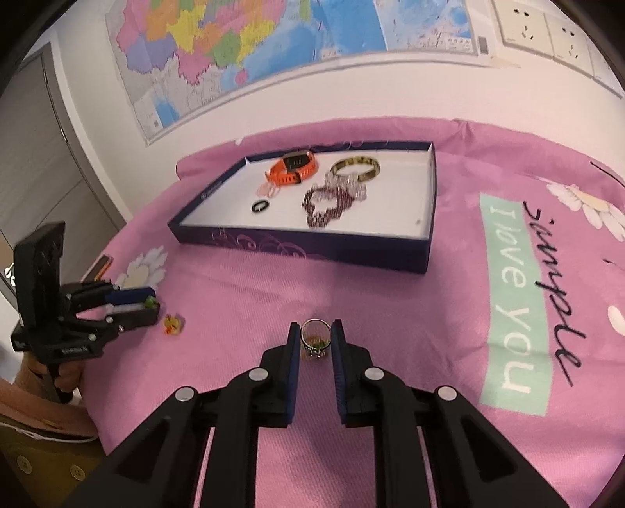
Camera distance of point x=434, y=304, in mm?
138 mm
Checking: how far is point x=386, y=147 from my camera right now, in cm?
26.6 cm
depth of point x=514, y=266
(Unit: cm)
13.4 cm
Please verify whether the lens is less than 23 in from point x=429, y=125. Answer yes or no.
Yes
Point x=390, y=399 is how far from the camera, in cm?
6.4 cm
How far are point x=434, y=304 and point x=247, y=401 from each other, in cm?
12.4 cm
